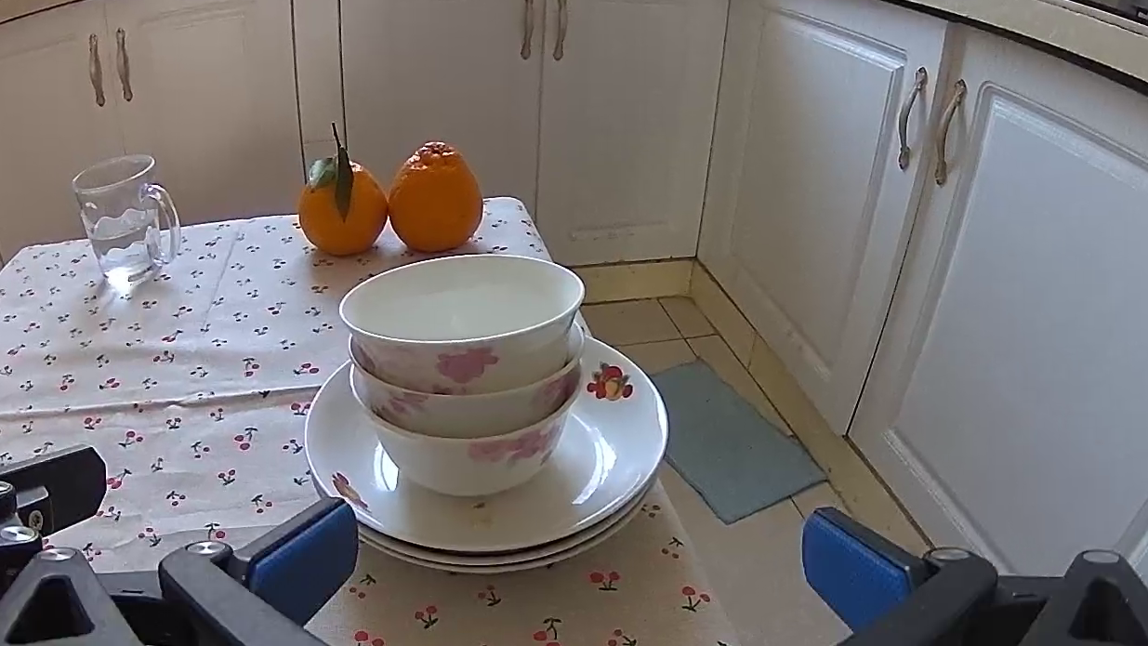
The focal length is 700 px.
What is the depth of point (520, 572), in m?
0.314
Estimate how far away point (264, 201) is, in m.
1.233
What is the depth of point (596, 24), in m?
1.212
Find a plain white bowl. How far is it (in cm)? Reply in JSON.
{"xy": [484, 312], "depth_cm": 33.5}
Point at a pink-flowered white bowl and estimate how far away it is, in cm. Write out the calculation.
Location: (443, 464)
Opposite edges: (385, 451), (563, 431)
Size in the image = √((563 - 385)² + (451 - 431)²) = 179 px
True size ≈ 8.0 cm
Distance from the camera = focal length × true size / size in the image = 700 × 8.0 / 179 = 31.3 cm
